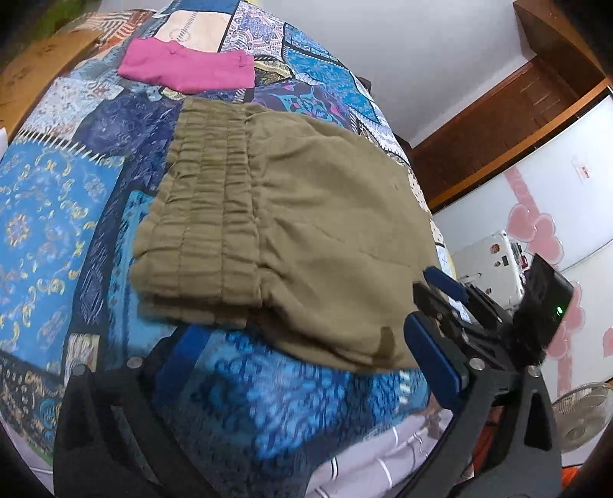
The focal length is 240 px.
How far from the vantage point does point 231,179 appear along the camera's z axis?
11.8cm

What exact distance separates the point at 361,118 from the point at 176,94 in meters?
0.385

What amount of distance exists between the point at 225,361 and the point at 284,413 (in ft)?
0.119

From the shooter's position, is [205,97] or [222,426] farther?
[205,97]

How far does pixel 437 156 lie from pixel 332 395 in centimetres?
244.4

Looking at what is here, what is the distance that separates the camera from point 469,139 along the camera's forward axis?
5.409 feet

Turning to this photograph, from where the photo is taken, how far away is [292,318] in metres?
0.098

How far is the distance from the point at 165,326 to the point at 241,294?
0.044 meters

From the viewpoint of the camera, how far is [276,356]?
0.102 m

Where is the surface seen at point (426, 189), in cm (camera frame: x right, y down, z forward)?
(116.4, -56.1, 205.3)

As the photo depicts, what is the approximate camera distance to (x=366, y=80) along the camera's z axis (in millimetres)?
1359

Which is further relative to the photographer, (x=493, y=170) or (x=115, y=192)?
(x=493, y=170)

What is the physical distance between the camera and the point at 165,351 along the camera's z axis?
0.082 m

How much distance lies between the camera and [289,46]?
483 millimetres

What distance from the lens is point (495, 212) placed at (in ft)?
3.465

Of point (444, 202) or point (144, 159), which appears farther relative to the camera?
point (444, 202)

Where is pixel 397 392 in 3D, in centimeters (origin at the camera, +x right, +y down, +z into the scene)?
(6.0, 9.9, 12.8)
